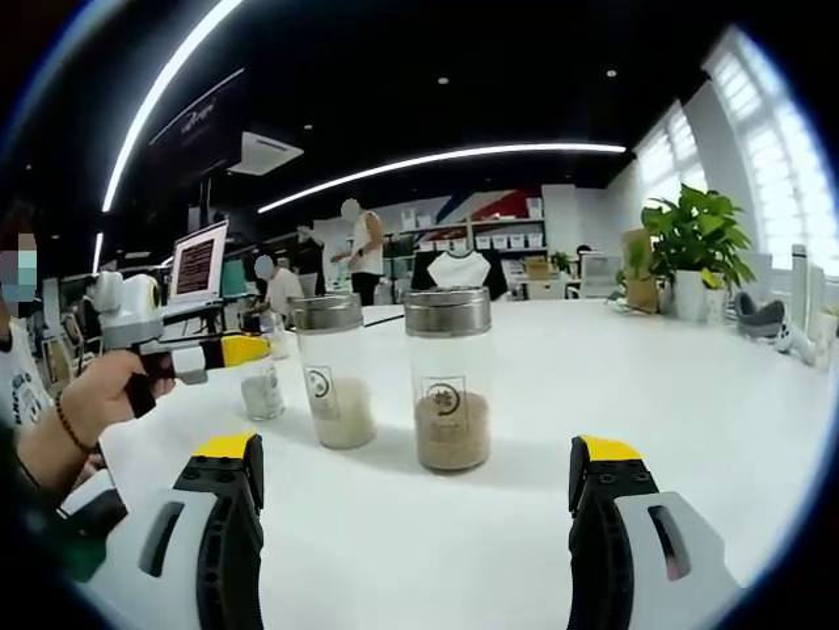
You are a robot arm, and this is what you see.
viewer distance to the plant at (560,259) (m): 2.8
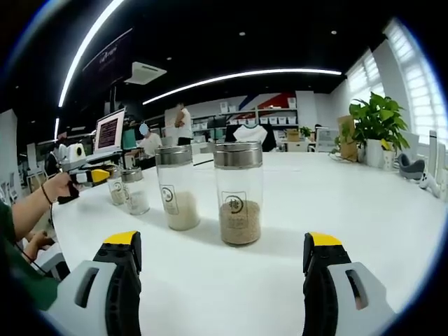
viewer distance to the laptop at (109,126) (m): 0.7
